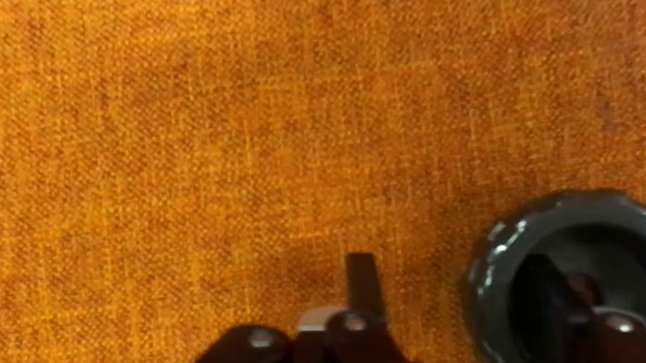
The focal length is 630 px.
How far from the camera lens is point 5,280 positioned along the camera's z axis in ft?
0.605

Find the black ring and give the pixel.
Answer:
(632, 264)

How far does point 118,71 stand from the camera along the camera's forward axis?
190 millimetres

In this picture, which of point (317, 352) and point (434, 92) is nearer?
point (317, 352)

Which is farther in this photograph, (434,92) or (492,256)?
(434,92)

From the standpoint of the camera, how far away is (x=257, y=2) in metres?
0.189

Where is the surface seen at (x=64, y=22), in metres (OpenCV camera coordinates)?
(-0.077, -0.047, 0.194)

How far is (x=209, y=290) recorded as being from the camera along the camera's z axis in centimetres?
17.9

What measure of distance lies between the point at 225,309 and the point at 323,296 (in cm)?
2.8

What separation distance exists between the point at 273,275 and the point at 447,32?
0.086 metres

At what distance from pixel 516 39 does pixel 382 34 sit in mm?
38

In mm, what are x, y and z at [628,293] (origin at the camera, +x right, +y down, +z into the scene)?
(80, 29, 162)

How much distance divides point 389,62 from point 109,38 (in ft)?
0.274

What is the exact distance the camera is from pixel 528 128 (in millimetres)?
178

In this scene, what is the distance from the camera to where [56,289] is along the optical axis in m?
0.183

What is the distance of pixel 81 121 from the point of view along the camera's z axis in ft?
0.619

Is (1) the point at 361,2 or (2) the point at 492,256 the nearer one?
(2) the point at 492,256

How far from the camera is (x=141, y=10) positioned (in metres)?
0.192
